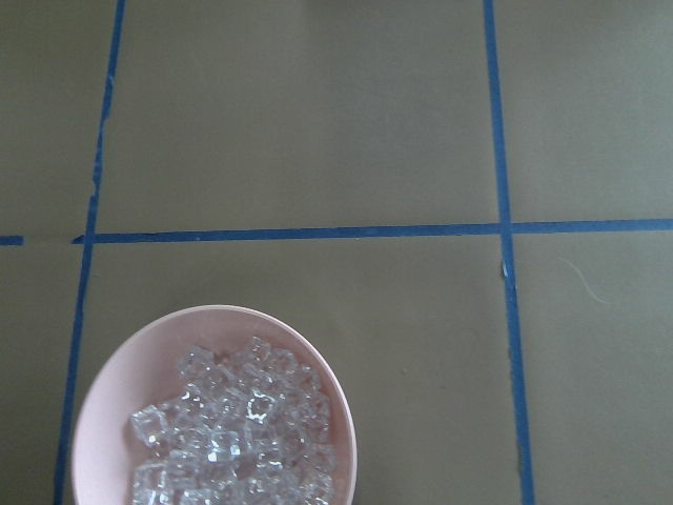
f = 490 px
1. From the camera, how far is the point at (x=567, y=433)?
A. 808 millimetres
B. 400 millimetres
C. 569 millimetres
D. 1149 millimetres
B
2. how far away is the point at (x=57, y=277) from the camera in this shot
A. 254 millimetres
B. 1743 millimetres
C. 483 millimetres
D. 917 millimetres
C
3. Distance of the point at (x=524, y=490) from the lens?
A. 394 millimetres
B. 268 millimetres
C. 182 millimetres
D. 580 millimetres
A
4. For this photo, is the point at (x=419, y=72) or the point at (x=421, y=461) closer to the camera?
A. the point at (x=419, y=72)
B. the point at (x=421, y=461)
B
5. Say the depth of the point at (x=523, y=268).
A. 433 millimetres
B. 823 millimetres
A
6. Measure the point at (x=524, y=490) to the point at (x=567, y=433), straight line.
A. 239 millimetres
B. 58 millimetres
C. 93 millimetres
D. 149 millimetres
B
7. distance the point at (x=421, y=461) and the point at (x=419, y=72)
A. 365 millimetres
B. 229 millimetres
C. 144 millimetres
A
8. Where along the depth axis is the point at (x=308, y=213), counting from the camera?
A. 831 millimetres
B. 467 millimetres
B
